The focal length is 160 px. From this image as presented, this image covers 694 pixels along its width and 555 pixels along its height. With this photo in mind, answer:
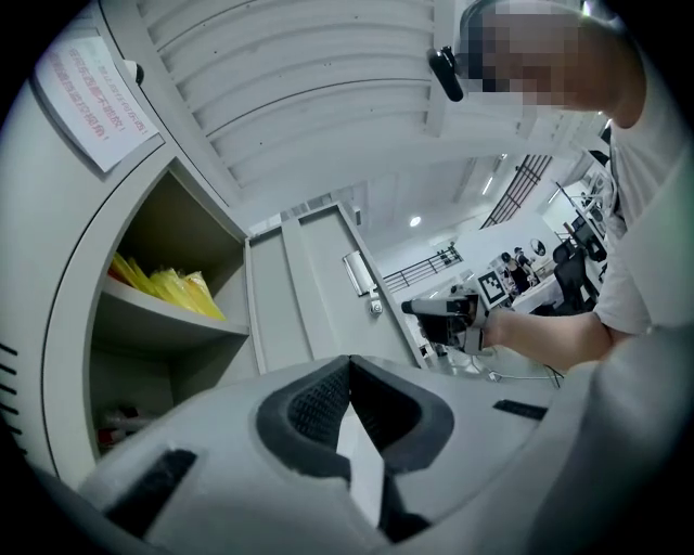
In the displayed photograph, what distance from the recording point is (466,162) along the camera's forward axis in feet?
13.64

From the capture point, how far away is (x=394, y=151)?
46.05 inches

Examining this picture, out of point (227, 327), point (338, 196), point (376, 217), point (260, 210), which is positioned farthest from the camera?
point (376, 217)

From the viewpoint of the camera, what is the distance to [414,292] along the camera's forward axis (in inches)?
249.80

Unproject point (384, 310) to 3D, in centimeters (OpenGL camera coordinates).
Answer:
(6.7, -6.4, -28.1)

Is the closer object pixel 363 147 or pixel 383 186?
pixel 363 147

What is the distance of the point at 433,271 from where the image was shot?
6.54 meters

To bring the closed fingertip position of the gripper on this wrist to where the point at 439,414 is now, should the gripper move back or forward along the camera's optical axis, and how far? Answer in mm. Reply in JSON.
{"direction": "back", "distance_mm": 68}

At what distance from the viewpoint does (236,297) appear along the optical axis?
0.35 m

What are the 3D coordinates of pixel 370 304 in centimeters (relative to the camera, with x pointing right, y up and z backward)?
(4.3, -5.4, -28.9)

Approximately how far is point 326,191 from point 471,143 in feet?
5.34

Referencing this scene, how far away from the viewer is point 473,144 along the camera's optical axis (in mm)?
1204

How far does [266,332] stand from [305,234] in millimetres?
228

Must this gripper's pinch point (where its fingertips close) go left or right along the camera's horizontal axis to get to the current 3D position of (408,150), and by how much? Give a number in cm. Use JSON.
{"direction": "right", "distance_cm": 53.0}

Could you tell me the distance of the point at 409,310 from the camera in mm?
287

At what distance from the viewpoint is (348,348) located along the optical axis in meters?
0.26

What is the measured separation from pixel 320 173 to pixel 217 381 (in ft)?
4.48

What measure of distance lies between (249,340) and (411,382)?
34.1cm

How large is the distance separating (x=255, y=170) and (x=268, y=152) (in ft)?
0.60

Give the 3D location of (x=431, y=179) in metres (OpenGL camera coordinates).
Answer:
(2.716, 3.059, -4.503)

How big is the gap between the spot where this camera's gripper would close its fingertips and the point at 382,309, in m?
0.18

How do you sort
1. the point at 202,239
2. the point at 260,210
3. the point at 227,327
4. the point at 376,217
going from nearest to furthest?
the point at 227,327
the point at 202,239
the point at 260,210
the point at 376,217

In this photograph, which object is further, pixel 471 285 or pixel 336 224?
pixel 336 224

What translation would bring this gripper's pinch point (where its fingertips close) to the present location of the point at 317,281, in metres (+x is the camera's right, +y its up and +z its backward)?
(-0.065, 0.040, -0.205)

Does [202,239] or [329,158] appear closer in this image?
[202,239]

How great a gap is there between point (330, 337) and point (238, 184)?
4.775 feet

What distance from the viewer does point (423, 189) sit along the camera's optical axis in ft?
15.64
